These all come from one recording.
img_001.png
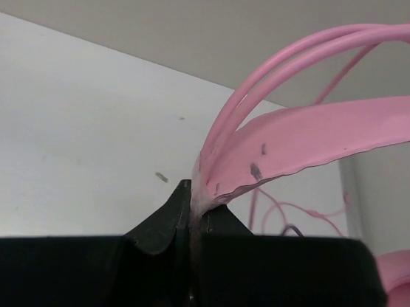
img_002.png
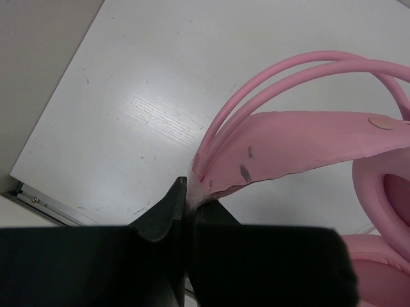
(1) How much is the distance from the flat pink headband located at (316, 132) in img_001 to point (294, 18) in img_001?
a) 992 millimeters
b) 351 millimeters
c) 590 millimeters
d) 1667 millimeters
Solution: c
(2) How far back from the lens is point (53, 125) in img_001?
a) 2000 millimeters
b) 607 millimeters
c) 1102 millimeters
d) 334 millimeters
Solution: b
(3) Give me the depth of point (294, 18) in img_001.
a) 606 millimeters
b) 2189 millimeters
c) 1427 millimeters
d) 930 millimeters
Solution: a
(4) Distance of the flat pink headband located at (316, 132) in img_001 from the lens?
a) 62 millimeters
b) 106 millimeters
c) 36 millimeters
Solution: b
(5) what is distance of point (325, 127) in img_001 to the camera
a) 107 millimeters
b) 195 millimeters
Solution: a
